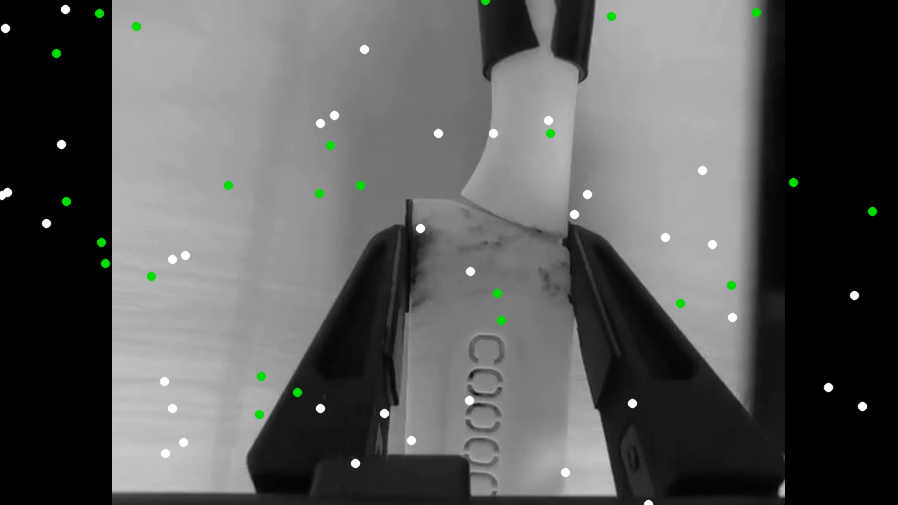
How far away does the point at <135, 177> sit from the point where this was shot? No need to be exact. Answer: About 20 centimetres.
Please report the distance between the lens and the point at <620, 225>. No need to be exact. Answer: About 19 centimetres.
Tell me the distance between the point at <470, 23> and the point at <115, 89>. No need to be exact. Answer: About 16 centimetres.
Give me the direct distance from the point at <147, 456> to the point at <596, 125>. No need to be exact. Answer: About 23 centimetres.
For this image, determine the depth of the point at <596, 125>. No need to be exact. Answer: About 20 centimetres.
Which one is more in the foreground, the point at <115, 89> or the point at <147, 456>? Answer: The point at <147, 456>.
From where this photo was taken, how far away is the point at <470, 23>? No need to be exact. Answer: About 21 centimetres.
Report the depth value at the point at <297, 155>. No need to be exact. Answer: About 20 centimetres.
